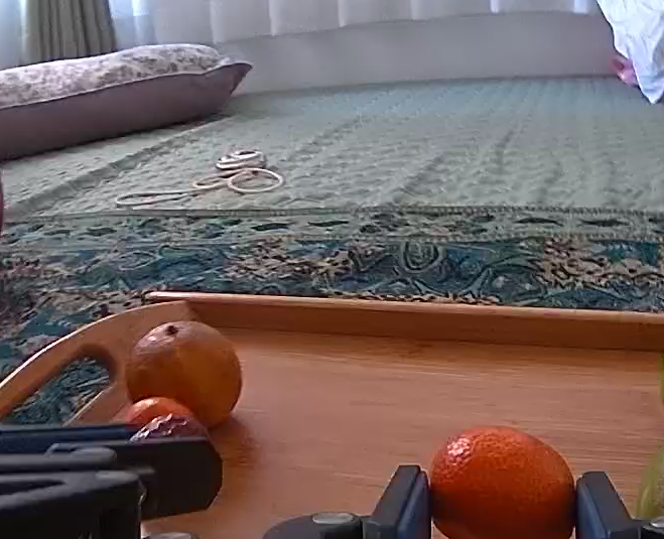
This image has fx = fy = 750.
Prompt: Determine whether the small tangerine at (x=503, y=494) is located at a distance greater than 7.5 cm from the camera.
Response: yep

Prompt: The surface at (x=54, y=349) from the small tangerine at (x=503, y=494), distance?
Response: 27.6 cm

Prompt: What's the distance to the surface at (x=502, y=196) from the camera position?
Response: 69.8 cm

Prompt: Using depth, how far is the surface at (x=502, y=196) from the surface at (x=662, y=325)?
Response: 36.9 cm

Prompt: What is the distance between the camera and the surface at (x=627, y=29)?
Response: 126.8 cm

